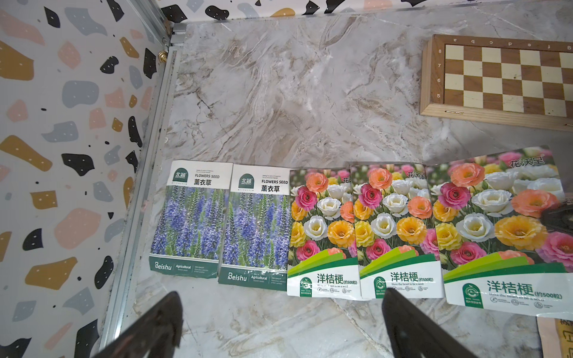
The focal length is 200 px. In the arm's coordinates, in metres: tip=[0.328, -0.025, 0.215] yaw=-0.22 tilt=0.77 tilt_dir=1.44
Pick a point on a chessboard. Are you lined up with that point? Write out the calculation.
Chessboard: at (504, 81)
Spot straight below the gripper: (295, 267)
Error right in the picture: about 0.311 m
Error up in the picture: about 0.244 m
Picture right, in the arm's axes = (cos(yaw), sin(yaw)) = (cos(-0.22), sin(-0.22)) = (0.976, -0.218)
Picture up, in the arm's axes = (-sin(yaw), cos(yaw)) = (0.218, 0.976)
Move = error right * picture right + error up * picture up = 0.311 * (0.976, -0.218) + 0.244 * (0.218, 0.976) = (0.357, 0.170) m
Target = tip + move = (0.328, -0.025) + (0.357, 0.170) = (0.685, 0.145) m
Distance to move = sqrt(0.357^2 + 0.170^2) = 0.395 m
Lined up (within 0.02 m)? 0.395 >= 0.02, so no
